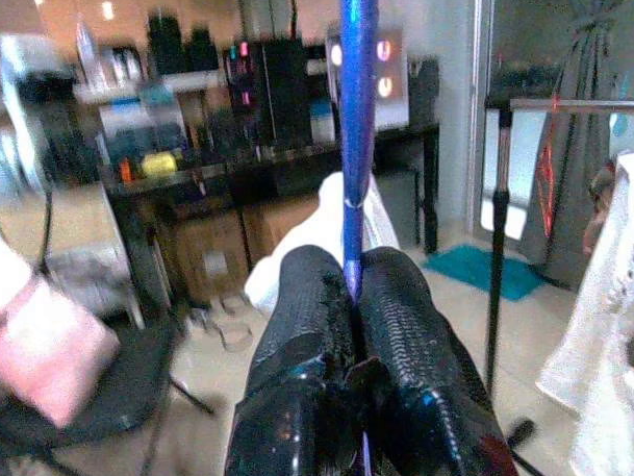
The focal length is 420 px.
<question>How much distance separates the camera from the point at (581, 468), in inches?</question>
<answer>28.3in.</answer>
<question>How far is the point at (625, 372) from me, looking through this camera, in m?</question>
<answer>0.606m.</answer>
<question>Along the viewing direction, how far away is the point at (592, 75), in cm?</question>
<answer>137.1cm.</answer>
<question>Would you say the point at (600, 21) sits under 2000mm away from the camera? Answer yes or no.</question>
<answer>Yes.</answer>
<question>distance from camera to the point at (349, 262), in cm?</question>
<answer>8.2cm.</answer>
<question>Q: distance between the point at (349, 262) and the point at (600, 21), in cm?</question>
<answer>170.3cm.</answer>
